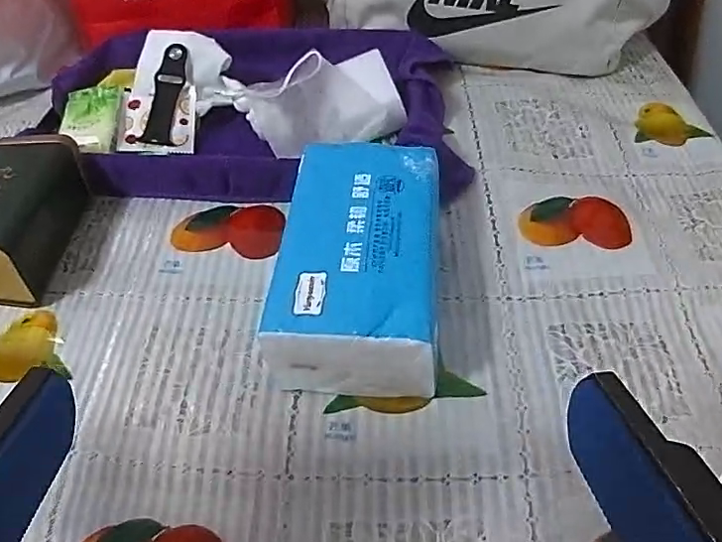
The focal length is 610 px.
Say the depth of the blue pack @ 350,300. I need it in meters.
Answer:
Looking through the camera, the blue pack @ 350,300 is about 0.304 m away.
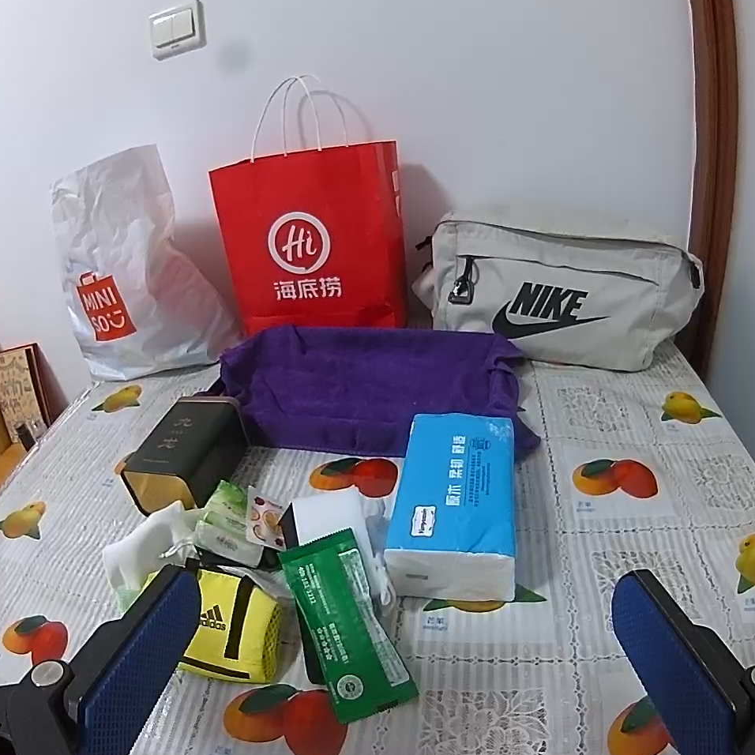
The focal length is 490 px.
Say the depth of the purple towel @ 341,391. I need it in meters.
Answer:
Looking through the camera, the purple towel @ 341,391 is about 0.567 m away.
